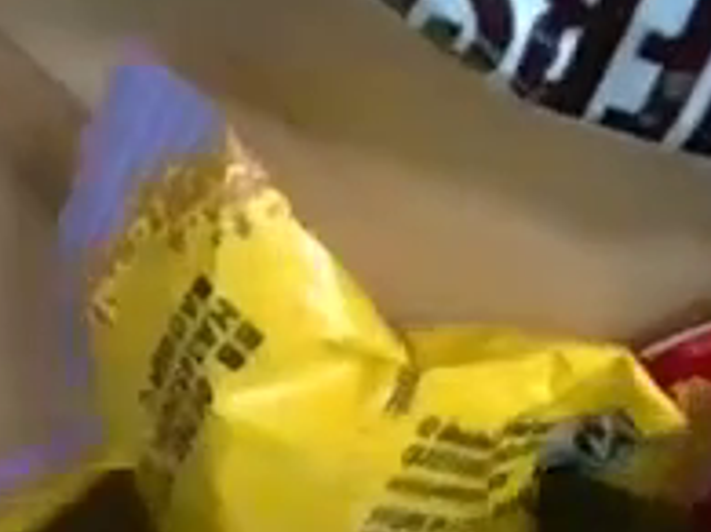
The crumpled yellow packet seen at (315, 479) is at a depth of 3.5 inches.
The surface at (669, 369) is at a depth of 4.0 inches.
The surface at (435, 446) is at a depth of 3.6 inches.
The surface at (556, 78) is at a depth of 3.1 inches.
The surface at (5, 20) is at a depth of 3.7 inches.
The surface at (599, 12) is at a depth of 3.0 inches.
